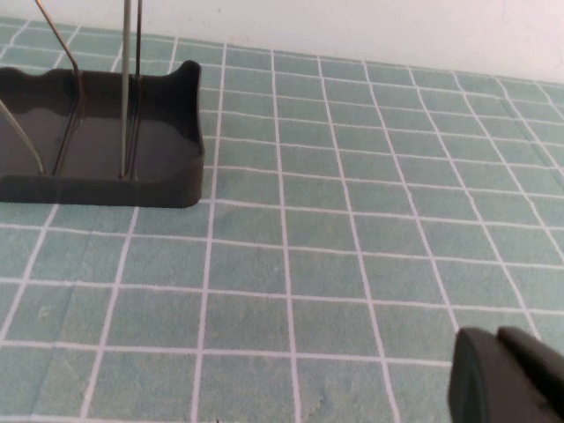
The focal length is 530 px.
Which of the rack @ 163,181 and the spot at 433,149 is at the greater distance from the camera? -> the spot at 433,149
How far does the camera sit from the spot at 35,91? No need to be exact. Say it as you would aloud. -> forty-three centimetres
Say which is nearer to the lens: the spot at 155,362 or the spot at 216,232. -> the spot at 155,362
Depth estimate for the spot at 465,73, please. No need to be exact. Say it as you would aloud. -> sixty centimetres
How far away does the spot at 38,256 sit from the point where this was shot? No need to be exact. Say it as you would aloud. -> thirty-two centimetres
